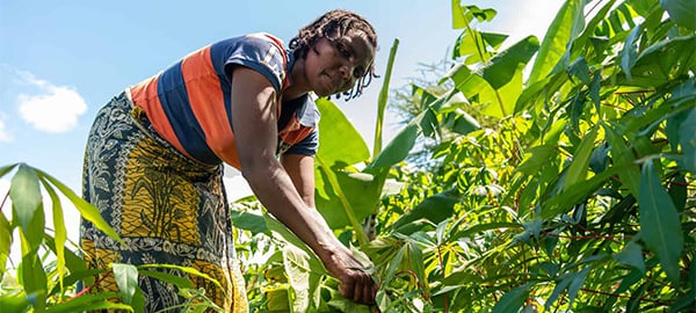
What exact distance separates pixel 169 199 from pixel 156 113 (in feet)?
0.56

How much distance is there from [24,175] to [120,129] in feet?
2.90

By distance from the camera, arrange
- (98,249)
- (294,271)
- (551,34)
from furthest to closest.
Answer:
(551,34) → (98,249) → (294,271)

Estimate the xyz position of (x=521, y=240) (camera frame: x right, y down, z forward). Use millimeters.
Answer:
(181, 88, 770)

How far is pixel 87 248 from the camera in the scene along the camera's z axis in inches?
53.7

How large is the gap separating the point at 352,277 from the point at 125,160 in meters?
0.52

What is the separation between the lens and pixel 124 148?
136cm

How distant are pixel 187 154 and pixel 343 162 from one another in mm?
974

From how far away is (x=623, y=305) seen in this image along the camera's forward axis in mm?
1000

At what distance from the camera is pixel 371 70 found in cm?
159

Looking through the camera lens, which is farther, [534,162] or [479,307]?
[479,307]

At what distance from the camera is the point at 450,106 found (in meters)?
1.87

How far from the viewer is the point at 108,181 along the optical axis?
135 centimetres

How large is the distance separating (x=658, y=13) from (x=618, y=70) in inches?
3.0

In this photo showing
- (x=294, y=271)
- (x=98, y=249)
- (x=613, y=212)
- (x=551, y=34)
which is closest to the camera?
(x=613, y=212)

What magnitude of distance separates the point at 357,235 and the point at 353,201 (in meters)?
0.13

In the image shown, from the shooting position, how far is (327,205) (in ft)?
7.42

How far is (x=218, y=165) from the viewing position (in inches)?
58.9

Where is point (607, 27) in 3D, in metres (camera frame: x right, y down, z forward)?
(0.62, -0.31, 1.77)

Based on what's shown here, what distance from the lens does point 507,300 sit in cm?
64

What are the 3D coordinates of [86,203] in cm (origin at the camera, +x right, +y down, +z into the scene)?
(-20, 4, 57)

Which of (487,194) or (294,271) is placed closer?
(294,271)

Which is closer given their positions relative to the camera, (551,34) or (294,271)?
(294,271)
